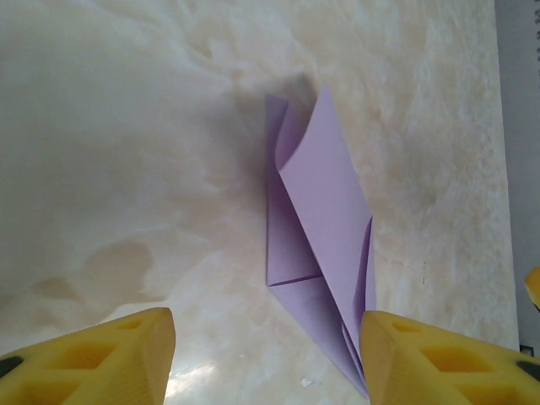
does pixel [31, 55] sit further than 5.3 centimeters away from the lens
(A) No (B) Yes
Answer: (B)
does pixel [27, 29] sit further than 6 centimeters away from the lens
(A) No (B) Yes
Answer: (B)
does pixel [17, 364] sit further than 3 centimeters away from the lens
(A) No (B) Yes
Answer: (B)
